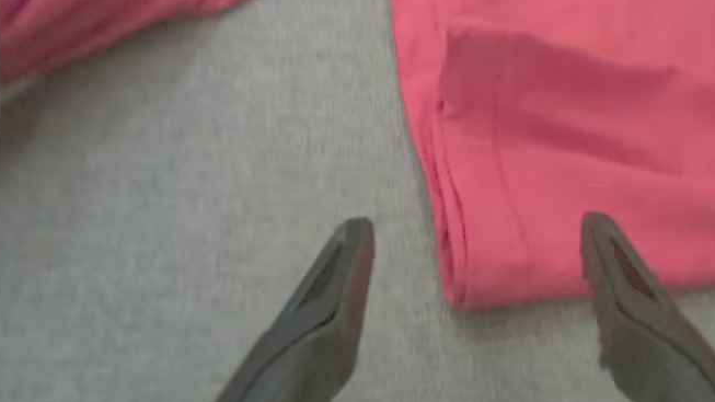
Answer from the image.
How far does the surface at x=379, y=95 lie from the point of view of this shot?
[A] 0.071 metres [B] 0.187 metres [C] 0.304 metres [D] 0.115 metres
B

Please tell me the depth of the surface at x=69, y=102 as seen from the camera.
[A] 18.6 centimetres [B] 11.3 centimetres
A

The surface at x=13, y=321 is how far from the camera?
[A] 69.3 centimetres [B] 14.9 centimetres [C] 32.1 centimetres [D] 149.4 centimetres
B

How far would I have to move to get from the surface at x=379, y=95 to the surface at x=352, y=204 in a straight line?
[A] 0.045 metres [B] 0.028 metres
A

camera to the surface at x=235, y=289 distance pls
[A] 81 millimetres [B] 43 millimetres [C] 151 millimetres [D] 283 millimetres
C

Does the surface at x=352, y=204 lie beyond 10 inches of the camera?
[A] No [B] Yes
A

